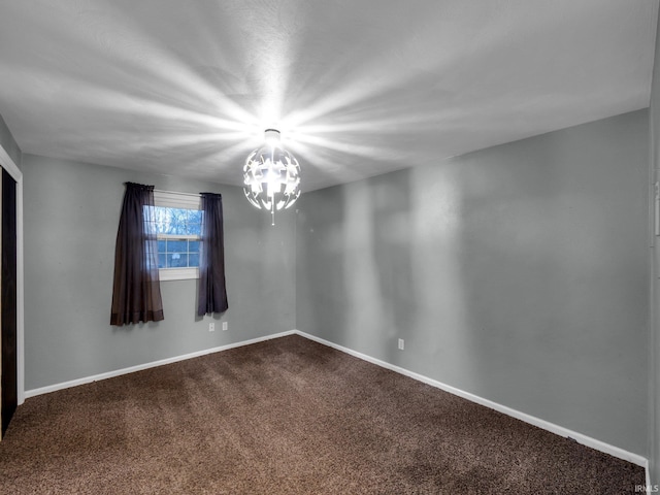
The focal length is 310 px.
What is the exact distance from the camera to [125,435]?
8.01 feet

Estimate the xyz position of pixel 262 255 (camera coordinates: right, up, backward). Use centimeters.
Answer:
(-106, -12, -486)

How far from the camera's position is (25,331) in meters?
3.06

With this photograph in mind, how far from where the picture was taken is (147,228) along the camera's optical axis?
3.71 metres

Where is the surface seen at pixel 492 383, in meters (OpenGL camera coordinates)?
(1.51, -1.26, -2.87)

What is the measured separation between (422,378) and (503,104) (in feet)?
9.15

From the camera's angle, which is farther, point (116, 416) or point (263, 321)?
point (263, 321)

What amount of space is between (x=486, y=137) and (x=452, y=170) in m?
0.55

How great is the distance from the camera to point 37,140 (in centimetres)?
269

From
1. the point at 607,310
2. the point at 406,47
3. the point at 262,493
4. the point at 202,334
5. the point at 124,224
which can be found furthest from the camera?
the point at 202,334

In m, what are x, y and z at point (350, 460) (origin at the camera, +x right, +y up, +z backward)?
(0.14, -1.49, -2.17)

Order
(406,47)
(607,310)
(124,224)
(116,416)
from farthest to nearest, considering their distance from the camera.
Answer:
(124,224)
(116,416)
(607,310)
(406,47)

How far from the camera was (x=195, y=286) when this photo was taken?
4195 millimetres

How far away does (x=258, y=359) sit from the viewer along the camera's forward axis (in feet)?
13.4

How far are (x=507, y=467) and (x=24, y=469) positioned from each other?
3.25 metres

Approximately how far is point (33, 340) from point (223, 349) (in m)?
2.03

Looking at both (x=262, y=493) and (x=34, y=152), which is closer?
(x=262, y=493)

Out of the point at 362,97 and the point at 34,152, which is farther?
the point at 34,152

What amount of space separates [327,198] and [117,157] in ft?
8.57

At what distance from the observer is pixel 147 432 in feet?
8.17

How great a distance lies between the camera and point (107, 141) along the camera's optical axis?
2.70 m

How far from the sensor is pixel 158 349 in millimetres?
3885

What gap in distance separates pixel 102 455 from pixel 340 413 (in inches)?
71.5
